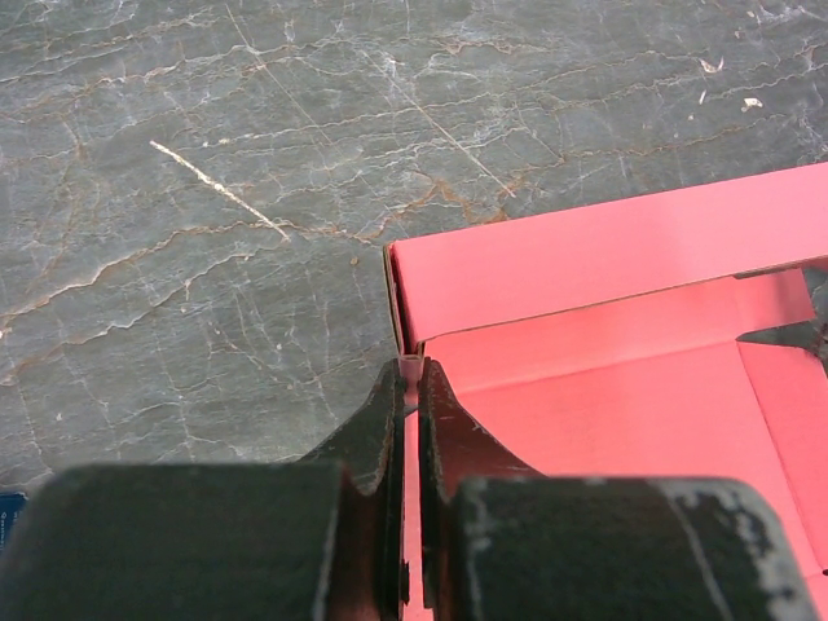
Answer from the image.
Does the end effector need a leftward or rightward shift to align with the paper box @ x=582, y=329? Right
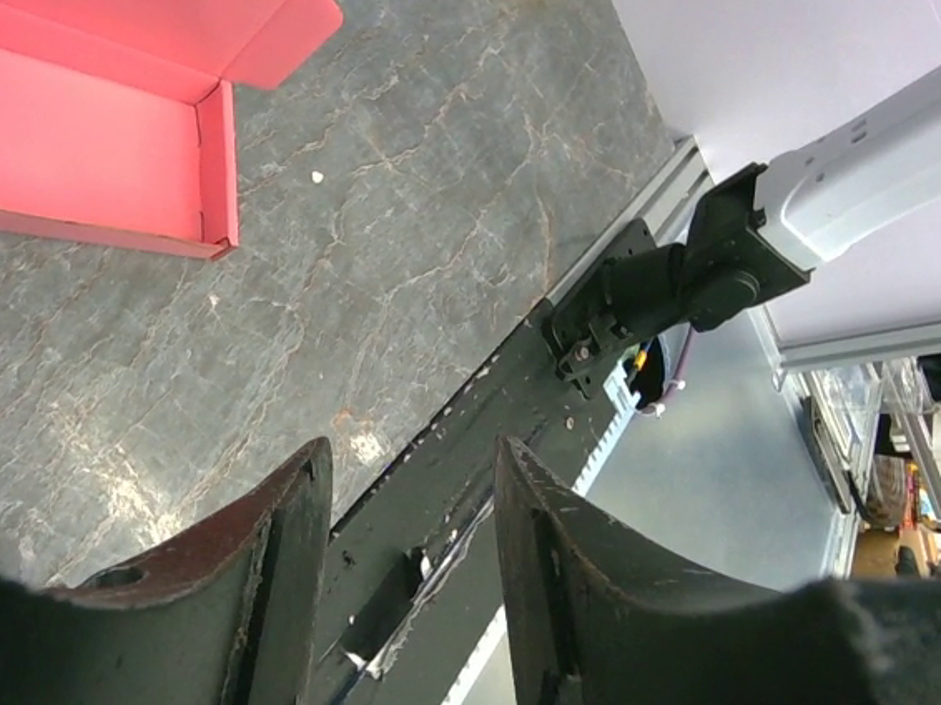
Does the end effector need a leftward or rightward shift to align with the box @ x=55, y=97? Left
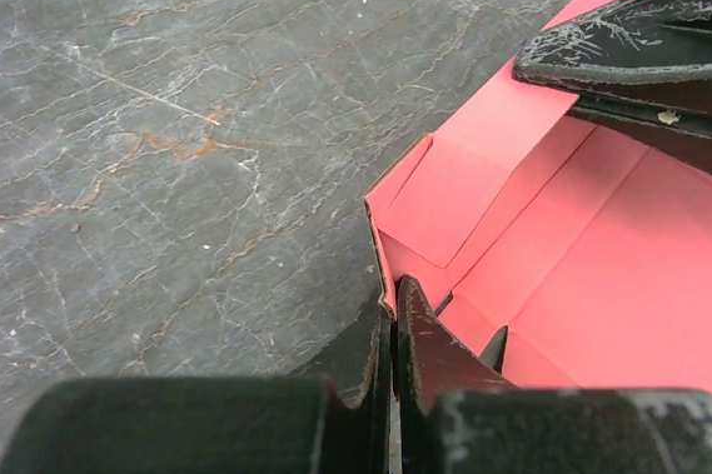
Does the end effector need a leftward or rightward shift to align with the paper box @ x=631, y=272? Right
